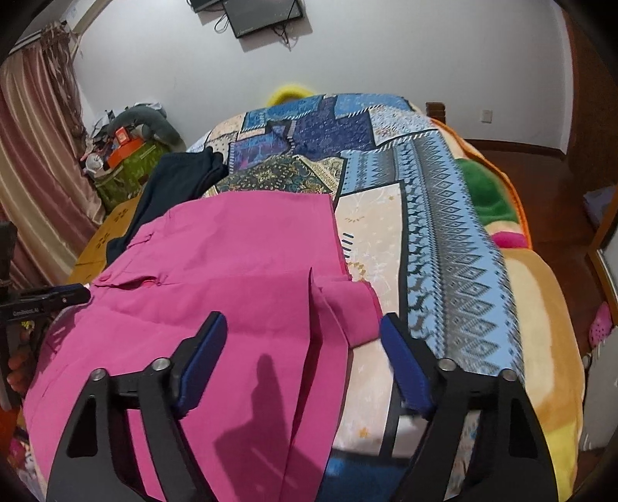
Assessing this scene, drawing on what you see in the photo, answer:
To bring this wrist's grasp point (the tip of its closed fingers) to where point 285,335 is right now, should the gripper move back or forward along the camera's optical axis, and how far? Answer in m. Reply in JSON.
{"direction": "forward", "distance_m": 0.019}

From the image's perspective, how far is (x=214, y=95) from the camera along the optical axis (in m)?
1.21

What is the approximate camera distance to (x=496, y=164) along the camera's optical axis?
3.461ft

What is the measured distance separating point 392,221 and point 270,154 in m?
0.41

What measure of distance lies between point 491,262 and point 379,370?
11.5 centimetres

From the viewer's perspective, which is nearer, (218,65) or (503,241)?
(503,241)

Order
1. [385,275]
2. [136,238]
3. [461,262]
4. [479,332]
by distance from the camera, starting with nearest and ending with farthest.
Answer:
[479,332] → [461,262] → [385,275] → [136,238]

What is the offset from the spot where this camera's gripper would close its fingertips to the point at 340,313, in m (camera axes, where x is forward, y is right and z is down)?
(0.022, 0.024, 0.001)

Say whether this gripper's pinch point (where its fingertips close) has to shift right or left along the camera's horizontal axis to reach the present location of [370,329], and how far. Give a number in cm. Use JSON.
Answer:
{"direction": "right", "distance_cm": 4.6}

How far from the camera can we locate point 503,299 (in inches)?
4.58

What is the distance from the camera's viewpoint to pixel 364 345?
0.16m

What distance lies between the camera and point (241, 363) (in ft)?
0.47

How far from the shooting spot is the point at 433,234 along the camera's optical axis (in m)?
0.21

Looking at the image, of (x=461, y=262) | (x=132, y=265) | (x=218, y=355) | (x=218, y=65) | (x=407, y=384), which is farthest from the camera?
(x=218, y=65)

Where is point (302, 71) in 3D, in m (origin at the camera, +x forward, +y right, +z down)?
(1.064, 0.004, -1.056)

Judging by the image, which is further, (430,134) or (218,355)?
(430,134)

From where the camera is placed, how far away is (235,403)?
0.403 ft

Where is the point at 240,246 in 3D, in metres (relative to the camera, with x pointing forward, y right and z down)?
(0.258, -0.068, -0.011)

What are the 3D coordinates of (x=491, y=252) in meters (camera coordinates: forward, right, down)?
(0.142, 0.146, -0.003)

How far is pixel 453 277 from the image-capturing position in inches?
5.91

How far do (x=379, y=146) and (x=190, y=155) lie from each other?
0.42 m

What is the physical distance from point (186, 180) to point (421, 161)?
444 mm

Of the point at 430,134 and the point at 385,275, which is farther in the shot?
the point at 430,134

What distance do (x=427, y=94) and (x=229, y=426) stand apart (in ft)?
5.28

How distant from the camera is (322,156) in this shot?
1.457 ft

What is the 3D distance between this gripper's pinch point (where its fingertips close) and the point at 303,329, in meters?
0.02

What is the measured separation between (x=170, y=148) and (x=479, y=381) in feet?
6.55
